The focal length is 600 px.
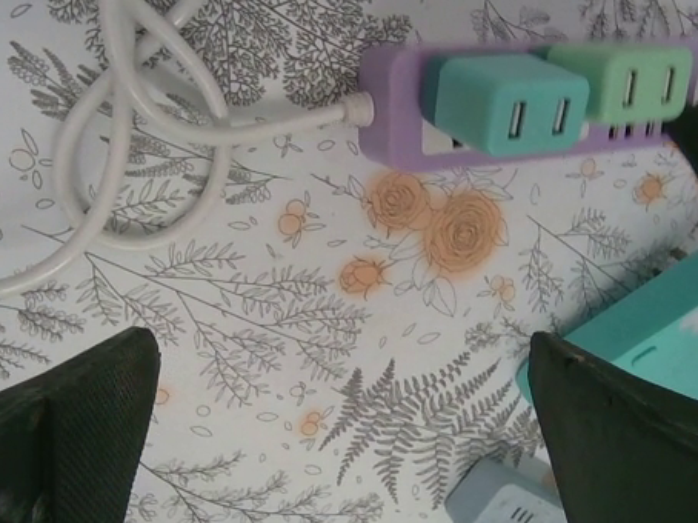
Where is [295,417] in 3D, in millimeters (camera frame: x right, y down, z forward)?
(-27, 79, 302)

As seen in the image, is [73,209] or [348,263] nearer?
[73,209]

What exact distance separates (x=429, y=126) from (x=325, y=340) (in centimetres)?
11.5

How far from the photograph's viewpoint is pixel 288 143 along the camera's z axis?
25.3cm

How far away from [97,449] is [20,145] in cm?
14.9

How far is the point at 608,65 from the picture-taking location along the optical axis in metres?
0.212

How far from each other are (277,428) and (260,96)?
6.33 inches

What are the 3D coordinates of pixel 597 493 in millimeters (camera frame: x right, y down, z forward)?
(45, 42, 108)

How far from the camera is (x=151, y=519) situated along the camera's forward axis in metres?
0.291

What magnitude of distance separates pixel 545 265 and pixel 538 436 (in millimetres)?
116

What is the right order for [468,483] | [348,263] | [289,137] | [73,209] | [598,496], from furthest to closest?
1. [468,483]
2. [348,263]
3. [289,137]
4. [73,209]
5. [598,496]

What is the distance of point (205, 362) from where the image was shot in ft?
0.896

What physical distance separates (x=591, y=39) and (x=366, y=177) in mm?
130

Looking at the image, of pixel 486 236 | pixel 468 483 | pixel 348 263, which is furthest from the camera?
pixel 468 483

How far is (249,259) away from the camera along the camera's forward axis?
264 millimetres

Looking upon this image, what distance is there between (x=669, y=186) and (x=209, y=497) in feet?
0.990

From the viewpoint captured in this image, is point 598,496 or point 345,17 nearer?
point 598,496

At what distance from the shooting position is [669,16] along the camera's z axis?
0.304 m

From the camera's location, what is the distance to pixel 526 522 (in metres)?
0.354

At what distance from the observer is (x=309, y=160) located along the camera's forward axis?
25.9 centimetres

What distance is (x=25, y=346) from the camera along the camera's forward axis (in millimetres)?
241

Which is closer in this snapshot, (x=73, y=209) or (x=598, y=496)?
(x=598, y=496)

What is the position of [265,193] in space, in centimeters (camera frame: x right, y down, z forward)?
(-3.6, -2.9, 25.6)
